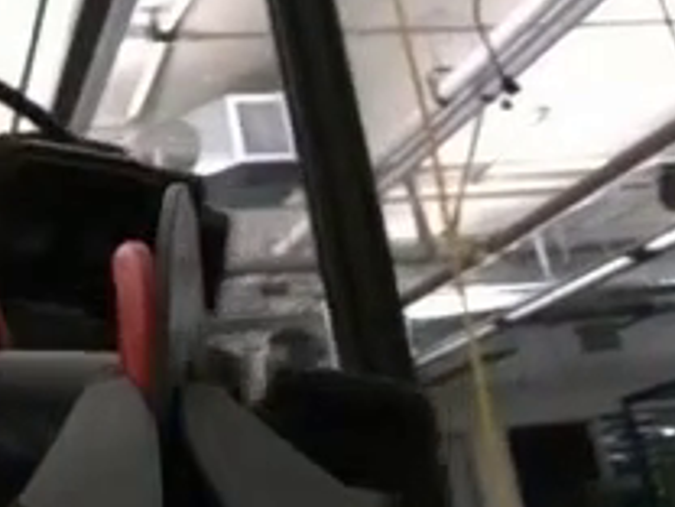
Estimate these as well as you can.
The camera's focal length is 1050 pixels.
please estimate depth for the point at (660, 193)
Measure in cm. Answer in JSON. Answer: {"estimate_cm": 536.5}
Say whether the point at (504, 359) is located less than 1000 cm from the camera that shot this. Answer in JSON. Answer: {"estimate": true}
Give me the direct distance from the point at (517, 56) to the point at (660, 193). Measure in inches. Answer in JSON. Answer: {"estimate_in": 71.1}
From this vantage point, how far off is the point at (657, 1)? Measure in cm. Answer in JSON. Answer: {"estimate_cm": 401.4}
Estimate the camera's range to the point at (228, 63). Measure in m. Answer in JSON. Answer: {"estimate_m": 3.886}
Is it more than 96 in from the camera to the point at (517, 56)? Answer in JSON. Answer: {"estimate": true}
